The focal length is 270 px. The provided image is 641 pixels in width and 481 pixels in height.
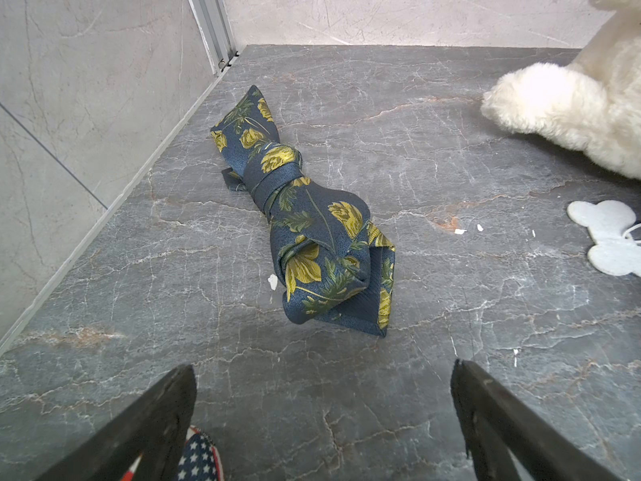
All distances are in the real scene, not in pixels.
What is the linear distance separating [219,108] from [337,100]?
0.441 ft

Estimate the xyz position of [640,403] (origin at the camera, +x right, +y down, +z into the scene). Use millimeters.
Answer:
(148, 70, 125)

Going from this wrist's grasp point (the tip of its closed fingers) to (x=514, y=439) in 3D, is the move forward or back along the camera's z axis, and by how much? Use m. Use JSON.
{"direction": "back", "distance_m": 0.036}

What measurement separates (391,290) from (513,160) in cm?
15.3

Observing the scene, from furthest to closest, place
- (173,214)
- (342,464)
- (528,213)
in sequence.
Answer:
(173,214)
(528,213)
(342,464)

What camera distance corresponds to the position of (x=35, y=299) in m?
0.238

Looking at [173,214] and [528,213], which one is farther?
[173,214]

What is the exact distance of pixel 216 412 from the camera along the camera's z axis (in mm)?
142

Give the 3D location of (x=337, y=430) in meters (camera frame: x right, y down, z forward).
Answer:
(0.008, 0.085, 0.132)

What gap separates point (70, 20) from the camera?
233 mm

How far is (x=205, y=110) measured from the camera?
0.304m

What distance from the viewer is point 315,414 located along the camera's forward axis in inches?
5.38

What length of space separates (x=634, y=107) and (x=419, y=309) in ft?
0.554

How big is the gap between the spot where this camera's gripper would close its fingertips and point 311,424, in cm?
5.3

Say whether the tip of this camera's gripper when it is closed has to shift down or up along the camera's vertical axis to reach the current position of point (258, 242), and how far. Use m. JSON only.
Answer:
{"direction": "up", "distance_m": 0.046}

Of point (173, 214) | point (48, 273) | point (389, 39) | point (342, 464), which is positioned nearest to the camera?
point (342, 464)

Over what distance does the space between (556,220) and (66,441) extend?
0.309 meters

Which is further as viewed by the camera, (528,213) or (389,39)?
(389,39)

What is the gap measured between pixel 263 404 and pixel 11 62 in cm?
29.6

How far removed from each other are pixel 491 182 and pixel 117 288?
28.0 cm

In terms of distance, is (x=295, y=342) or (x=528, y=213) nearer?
(x=295, y=342)

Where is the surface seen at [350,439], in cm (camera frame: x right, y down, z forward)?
(1.4, 8.7, 13.0)

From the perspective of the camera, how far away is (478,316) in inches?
6.03

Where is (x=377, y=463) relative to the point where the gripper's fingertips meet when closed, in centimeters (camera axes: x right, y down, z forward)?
(2.4, 4.7, 2.7)

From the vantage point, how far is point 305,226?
0.491 feet

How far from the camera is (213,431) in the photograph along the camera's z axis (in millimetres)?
137

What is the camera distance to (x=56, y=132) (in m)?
0.236
